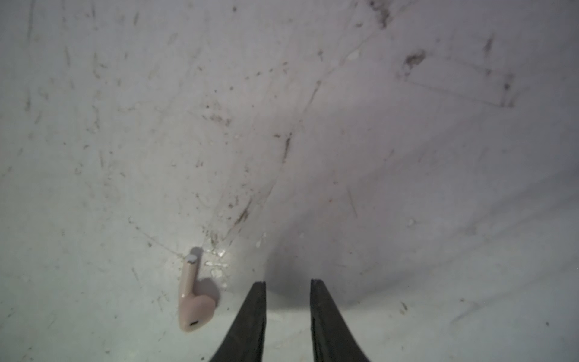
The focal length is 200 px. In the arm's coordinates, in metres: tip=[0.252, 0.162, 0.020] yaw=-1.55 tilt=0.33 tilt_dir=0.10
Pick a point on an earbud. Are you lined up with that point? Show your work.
Earbud: at (196, 309)
Going straight down, the gripper lands at: (287, 281)
Error right in the image ≈ -0.046 m
Error up in the image ≈ -0.014 m
Image right, in the arm's axes = (cos(yaw), sin(yaw)) = (cos(-1.55), sin(-1.55)) = (0.021, -1.000)
Image up, in the arm's axes = (-sin(yaw), cos(yaw)) = (1.000, 0.021)
Move = error right × image right + error up × image up = -0.046 × (0.021, -1.000) + (-0.014) × (1.000, 0.021) = (-0.015, 0.046) m
New position = tip + move = (0.252, 0.162) + (-0.015, 0.046) = (0.237, 0.208) m
Distance to move = √((-0.015)² + 0.046²) = 0.048 m
Lined up (within 0.02 m)? 0.048 ≥ 0.02, so no
